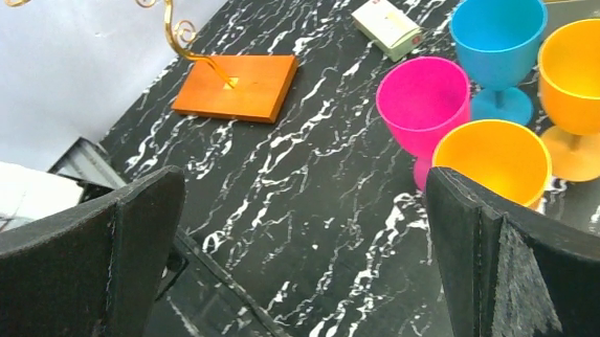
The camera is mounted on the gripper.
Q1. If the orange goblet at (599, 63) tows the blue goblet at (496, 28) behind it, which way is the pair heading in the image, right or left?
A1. right

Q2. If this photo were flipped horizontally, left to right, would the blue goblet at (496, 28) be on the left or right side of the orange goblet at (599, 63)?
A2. right

